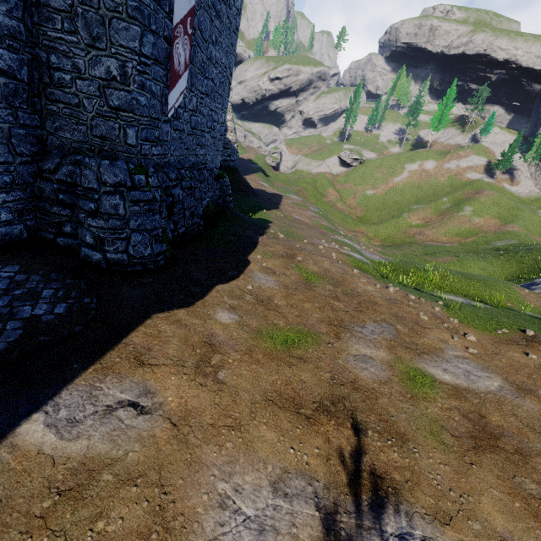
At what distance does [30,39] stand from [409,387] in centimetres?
1255

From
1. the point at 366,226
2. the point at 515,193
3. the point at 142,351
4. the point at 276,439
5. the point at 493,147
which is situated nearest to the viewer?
the point at 276,439

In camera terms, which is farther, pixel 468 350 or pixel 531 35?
pixel 531 35

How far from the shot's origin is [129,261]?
7762 millimetres

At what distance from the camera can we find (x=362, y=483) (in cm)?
411

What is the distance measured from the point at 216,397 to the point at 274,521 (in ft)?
6.21

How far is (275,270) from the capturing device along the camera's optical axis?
10289 millimetres

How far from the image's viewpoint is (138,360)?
500 centimetres

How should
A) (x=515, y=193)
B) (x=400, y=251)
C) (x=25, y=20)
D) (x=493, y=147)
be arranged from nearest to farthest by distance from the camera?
(x=25, y=20)
(x=400, y=251)
(x=515, y=193)
(x=493, y=147)

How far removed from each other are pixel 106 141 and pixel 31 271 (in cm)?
404

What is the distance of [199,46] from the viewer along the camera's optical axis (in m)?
10.0

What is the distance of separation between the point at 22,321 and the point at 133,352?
2308mm

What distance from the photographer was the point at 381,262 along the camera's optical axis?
21.0 meters

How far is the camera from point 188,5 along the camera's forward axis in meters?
8.45

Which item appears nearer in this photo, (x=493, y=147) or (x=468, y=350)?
(x=468, y=350)

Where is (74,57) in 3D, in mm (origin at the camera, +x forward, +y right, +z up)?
(6980, -5050, 5486)

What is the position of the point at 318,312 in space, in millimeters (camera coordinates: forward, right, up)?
(8266, 1459, -1279)

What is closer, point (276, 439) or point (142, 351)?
point (276, 439)

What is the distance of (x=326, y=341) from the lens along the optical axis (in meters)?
7.04

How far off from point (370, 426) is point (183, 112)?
1135 centimetres

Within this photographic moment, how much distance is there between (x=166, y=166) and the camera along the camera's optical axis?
9.63 metres

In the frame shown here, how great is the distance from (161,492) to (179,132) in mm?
10704

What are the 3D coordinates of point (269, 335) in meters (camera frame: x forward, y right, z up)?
(6.72, -0.03, -1.61)
